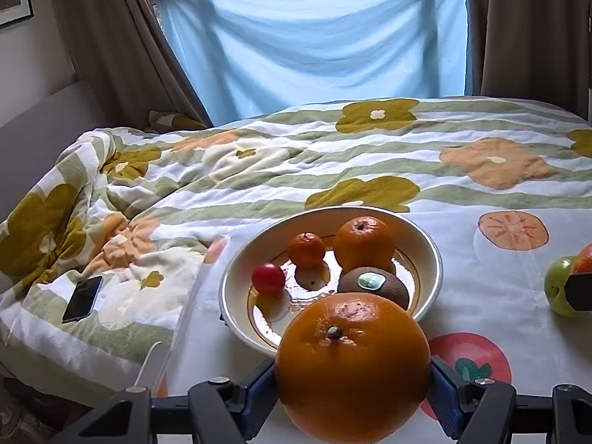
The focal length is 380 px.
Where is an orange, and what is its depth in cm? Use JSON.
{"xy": [351, 367], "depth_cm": 11.7}
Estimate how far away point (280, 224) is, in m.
0.394
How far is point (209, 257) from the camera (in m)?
0.414
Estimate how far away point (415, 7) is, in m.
1.252
